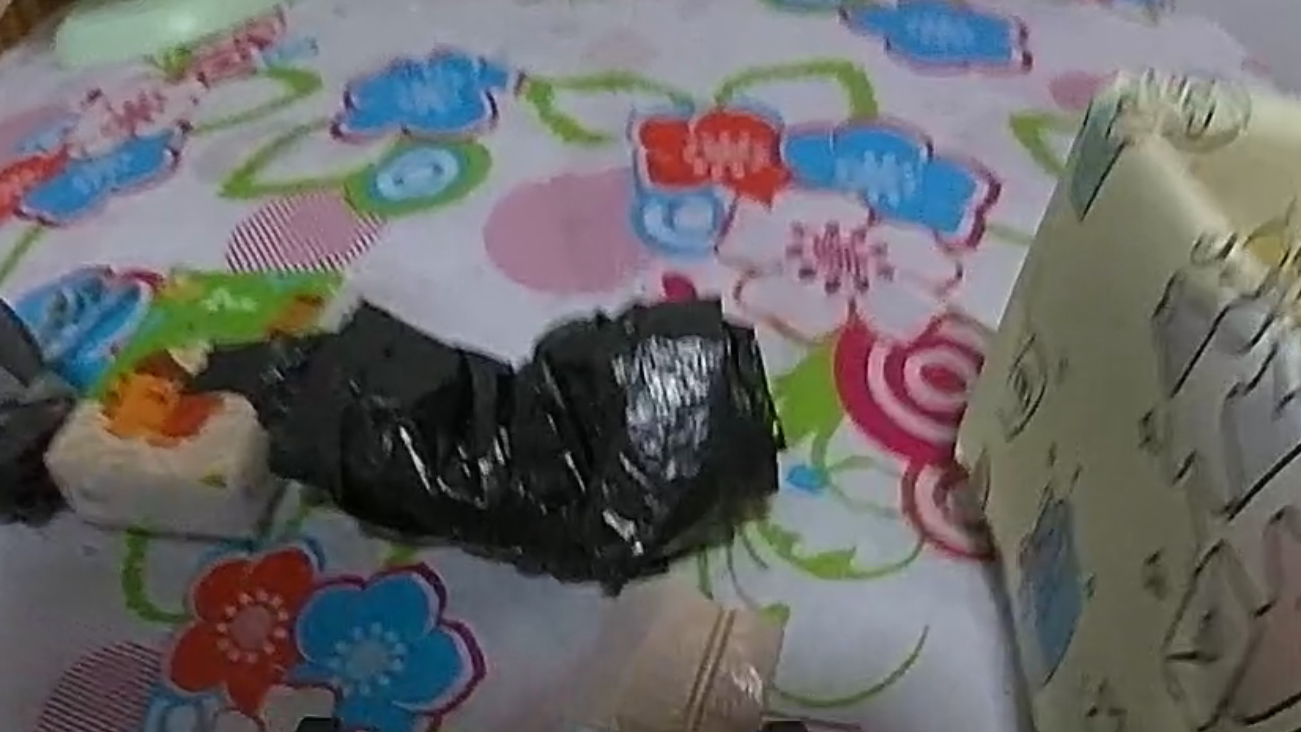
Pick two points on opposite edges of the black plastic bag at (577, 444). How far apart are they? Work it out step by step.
True size ≈ 10.2 cm
Edges: (271, 449), (781, 441)
Apparent size = √((781 − 271)² + (449 − 441)²) = 510 px
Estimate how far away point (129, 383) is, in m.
0.212
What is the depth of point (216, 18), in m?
0.443
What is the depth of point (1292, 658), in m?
0.073
